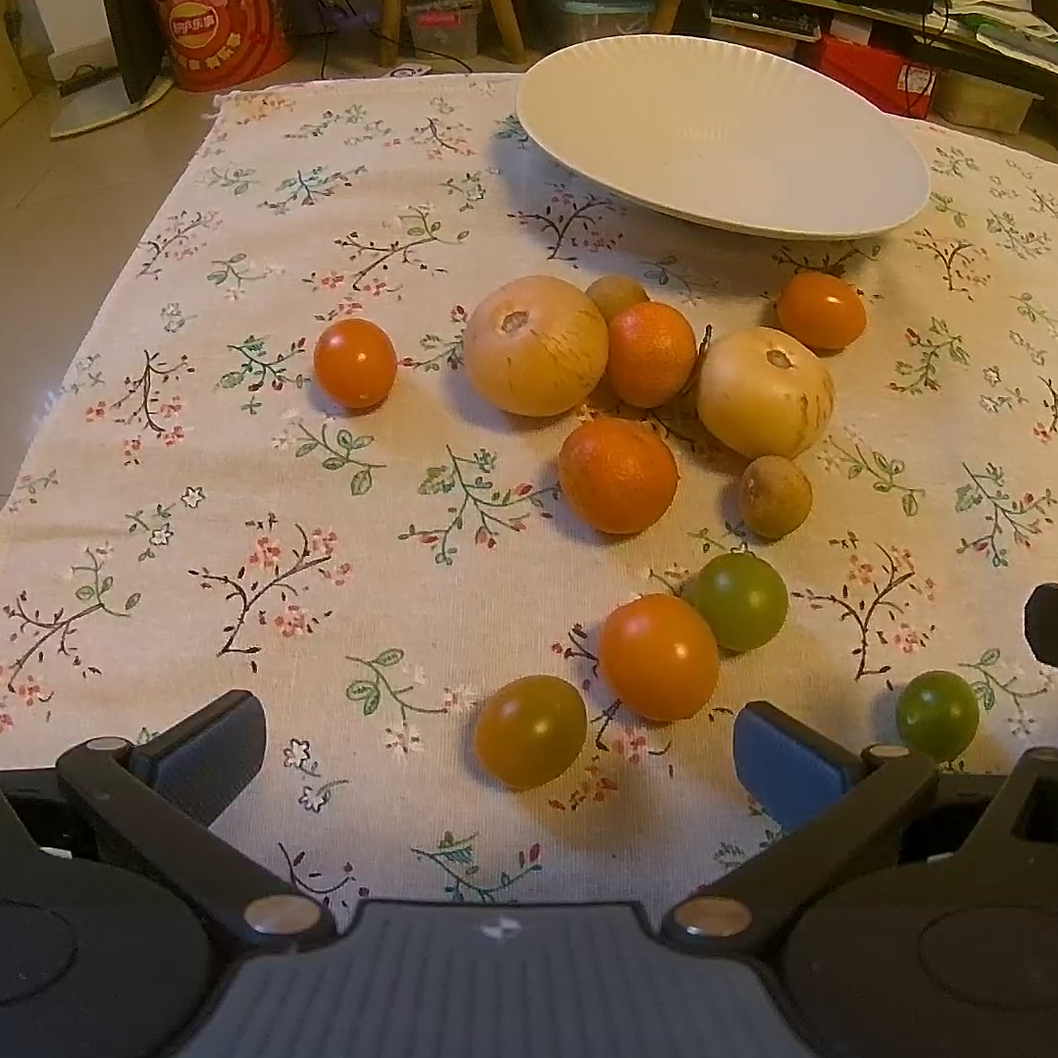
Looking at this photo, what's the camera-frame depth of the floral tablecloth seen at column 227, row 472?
25.6 cm
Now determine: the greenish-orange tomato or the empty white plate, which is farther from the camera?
the empty white plate
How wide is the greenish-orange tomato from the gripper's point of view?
3.3 cm
